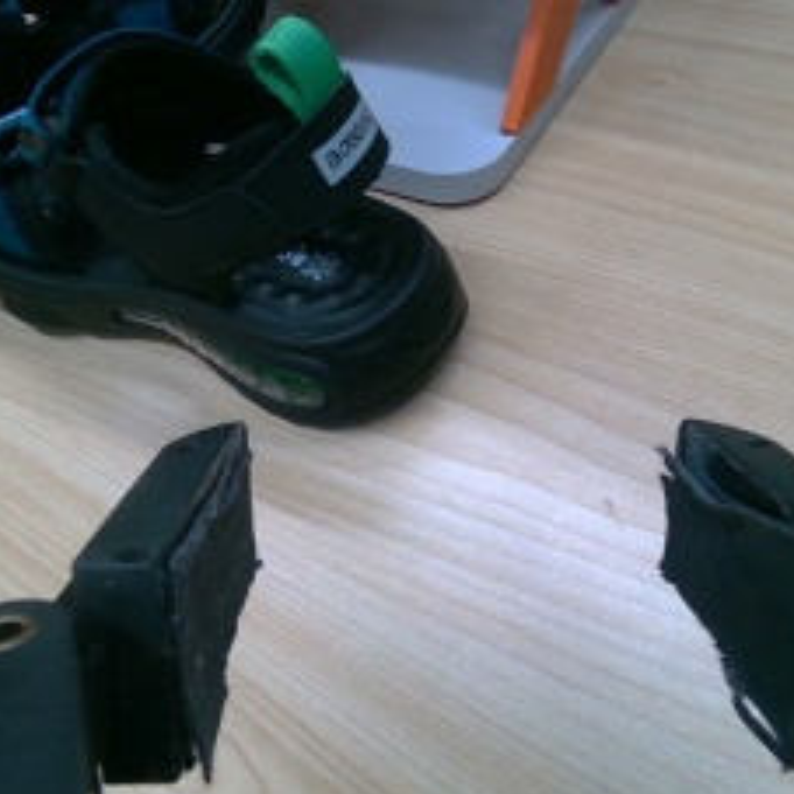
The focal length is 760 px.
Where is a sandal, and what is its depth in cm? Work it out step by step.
Pixel: (155, 211)
Edge pixels: (72, 53), (308, 425)
Size in the image = √((308 − 72)² + (425 − 53)²) = 441 px
Real size ≈ 11.3 cm
Distance = focal length × real size ÷ size in the image = 760 × 11.3 ÷ 441 = 19.5 cm
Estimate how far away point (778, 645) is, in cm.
7.8
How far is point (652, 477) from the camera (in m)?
0.201
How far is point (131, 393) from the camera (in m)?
0.236
